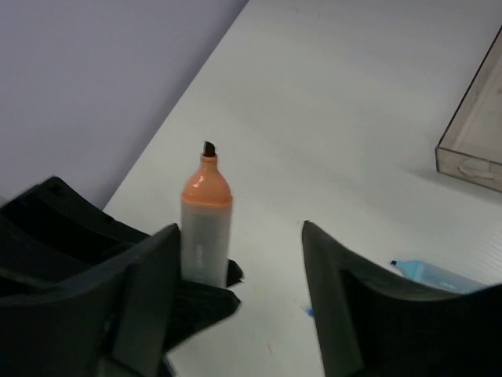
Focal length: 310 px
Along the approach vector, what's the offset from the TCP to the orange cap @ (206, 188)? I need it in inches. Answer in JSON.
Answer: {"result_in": 0.2}
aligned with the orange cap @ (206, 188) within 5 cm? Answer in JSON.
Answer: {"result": true}
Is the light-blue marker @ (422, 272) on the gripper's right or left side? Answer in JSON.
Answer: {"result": "right"}
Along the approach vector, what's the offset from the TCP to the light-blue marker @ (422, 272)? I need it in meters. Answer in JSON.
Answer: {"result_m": 0.053}
